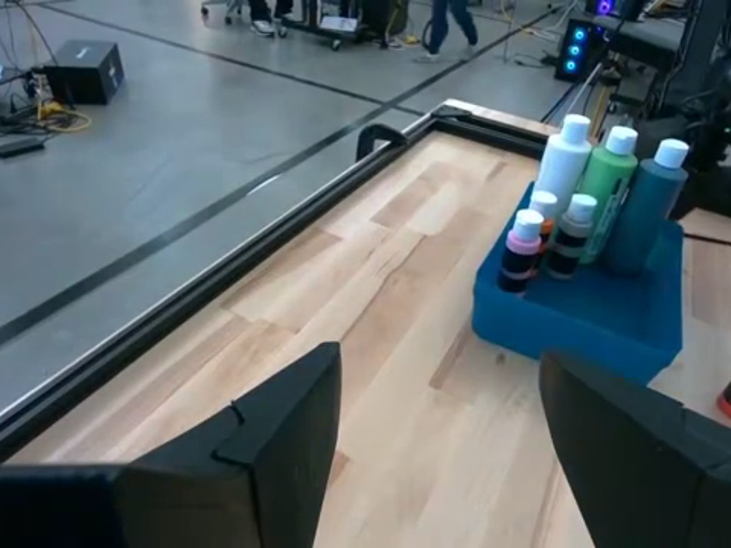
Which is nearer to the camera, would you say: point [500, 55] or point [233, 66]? Of the two, point [500, 55] and point [233, 66], the one nearest the camera is point [233, 66].
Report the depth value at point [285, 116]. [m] Measured from the camera, point [285, 116] is 3.05 m away.
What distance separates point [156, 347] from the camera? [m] In camera coordinates, point [156, 347] has a depth of 0.45 m.
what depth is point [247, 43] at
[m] From where the picture was taken, point [247, 43] is about 4.12 m away.
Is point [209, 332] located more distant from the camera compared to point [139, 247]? Nope
